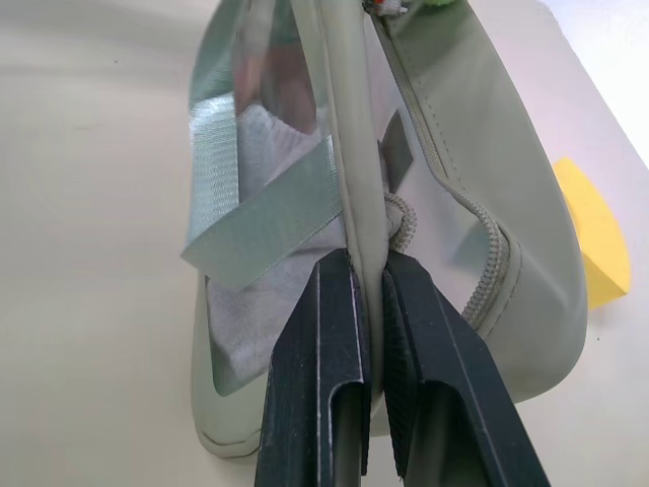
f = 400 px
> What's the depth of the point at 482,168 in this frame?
11.2 cm
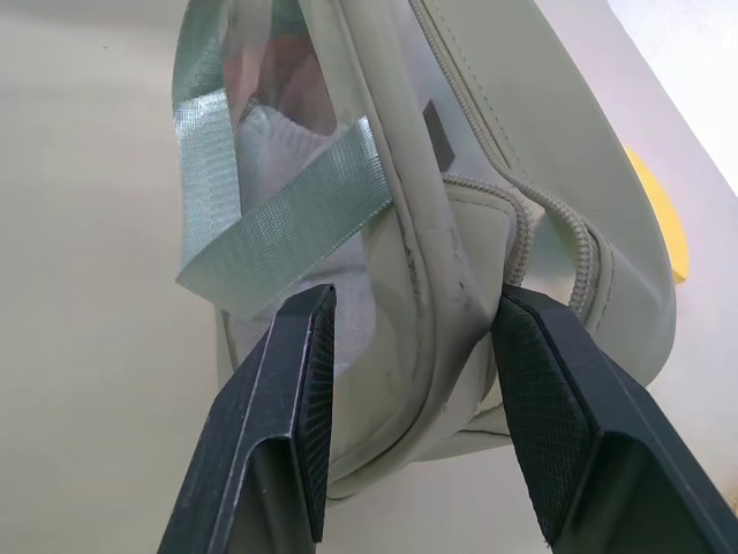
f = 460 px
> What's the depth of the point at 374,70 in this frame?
9.5 cm
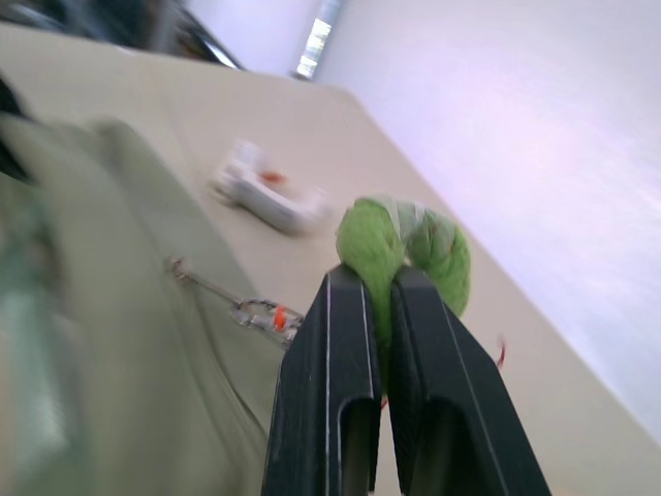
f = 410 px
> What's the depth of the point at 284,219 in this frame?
37.5 cm
